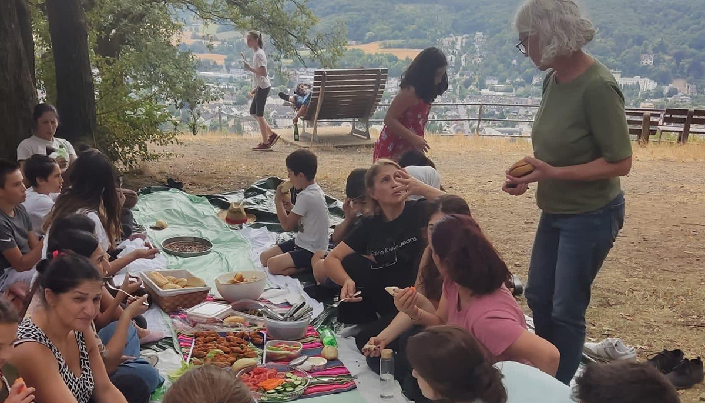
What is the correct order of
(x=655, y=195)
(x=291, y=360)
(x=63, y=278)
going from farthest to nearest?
(x=655, y=195) > (x=291, y=360) > (x=63, y=278)

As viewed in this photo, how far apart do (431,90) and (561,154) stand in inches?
69.1

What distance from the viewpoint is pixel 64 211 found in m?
3.38

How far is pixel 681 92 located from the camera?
19297mm

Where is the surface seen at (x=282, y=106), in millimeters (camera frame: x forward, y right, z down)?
(13344, -1541, -2093)

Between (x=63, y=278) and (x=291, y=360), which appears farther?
(x=291, y=360)

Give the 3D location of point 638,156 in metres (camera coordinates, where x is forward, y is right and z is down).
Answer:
(9.91, 4.70, -0.73)

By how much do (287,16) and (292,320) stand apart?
7812 millimetres

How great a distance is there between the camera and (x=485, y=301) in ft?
7.37

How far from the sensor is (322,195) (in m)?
4.40

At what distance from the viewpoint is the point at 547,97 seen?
2.60m

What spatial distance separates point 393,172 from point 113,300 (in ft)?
5.20

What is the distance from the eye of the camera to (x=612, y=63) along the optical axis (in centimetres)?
1739

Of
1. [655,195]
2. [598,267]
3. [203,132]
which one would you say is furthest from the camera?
[203,132]

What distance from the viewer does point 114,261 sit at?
12.0 feet

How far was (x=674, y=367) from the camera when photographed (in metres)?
3.16

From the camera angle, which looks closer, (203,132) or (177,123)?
(177,123)

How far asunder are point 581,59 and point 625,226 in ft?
13.5

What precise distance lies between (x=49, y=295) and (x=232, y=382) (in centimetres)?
86

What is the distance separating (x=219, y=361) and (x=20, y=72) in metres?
3.89

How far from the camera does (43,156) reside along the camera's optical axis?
13.3ft

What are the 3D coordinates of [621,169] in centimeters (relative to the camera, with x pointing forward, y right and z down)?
(242, 108, -13)

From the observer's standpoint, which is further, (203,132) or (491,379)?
(203,132)
